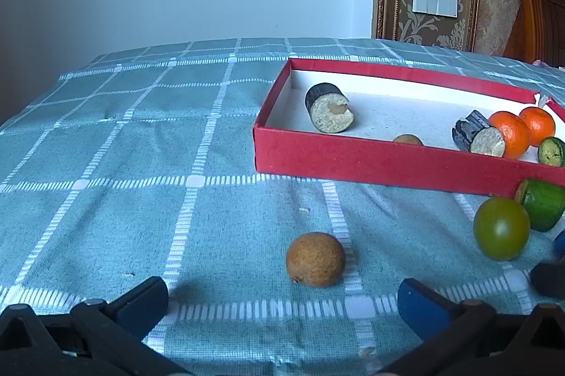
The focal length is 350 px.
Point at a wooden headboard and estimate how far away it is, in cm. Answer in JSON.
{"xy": [561, 26], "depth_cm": 96.1}
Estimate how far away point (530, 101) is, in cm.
34.1
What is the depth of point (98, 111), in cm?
33.7
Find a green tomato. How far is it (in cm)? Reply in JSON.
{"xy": [500, 222], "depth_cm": 15.9}
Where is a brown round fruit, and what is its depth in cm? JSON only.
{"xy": [315, 259], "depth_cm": 15.1}
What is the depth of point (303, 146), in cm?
21.7
